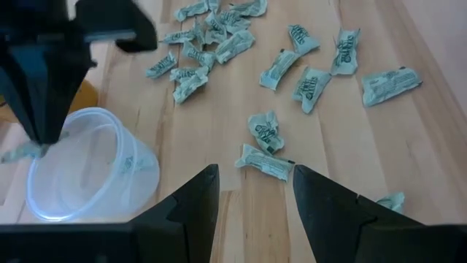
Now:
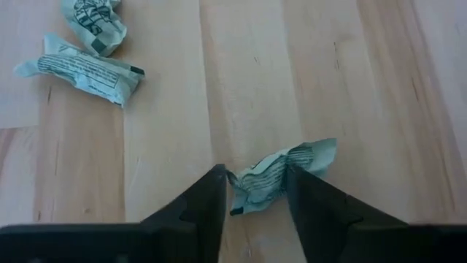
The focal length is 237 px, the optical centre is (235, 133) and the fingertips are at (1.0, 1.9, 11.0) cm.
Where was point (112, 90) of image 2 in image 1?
[281, 173]
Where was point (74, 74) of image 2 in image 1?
[262, 165]
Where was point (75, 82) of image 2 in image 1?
[262, 169]
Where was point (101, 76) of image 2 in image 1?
[276, 166]
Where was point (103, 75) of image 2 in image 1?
[277, 166]
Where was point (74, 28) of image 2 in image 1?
[258, 141]
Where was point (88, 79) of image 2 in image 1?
[270, 168]
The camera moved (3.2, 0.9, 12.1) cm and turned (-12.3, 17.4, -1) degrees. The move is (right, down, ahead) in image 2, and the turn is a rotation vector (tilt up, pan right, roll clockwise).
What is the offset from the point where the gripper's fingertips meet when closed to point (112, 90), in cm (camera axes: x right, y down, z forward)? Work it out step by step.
Same point in image 1: (281, 173)
Lens distortion: small
Corrected for the turn = (281, 173) rotated by (12.3, -17.4, 1) degrees = (208, 121)
Disparity in x = 208 − 112 = 96 px
Pixels from centre = 208 − 235 = -27 px
Depth = (focal length × move right − pixels from centre × move ahead) / disparity = (237 × 3.2 − (-27) × 12.1) / 96 = (758.4 − (-326.7)) / 96 = 1085.1 / 96 = 11.3 cm
Right of the camera = (x − centre x) × depth / focal length = (112 − 235) × 11.3 / 237 = -5.9 cm
Down from the camera = (y − centre y) × depth / focal length = (90 − 133) × 11.3 / 237 = -2.1 cm
Offset = (right, down, depth) − fingertips = (-5.9, -2.1, 11.3) − (1.0, 1.9, 11.0) = (-6.9, -4.0, 0.3) cm
Between the fingers? no
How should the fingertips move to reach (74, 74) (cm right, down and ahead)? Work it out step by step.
Same point in image 1: (262, 165)
Lens distortion: small
Corrected for the turn = (262, 165) rotated by (12.3, -17.4, 1) degrees = (189, 113)
Disparity in x = 189 − 74 = 115 px
Pixels from centre = 189 − 235 = -46 px
Depth = (focal length × move right − pixels from centre × move ahead) / disparity = (237 × 3.2 − (-46) × 12.1) / 115 = (758.4 − (-556.6)) / 115 = 1315 / 115 = 11.4 cm
Right of the camera = (x − centre x) × depth / focal length = (74 − 235) × 11.4 / 237 = -7.7 cm
Down from the camera = (y − centre y) × depth / focal length = (74 − 133) × 11.4 / 237 = -2.8 cm
Offset = (right, down, depth) − fingertips = (-7.7, -2.8, 11.4) − (1.0, 1.9, 11.0) = (-8.7, -4.7, 0.4) cm
Between the fingers? no
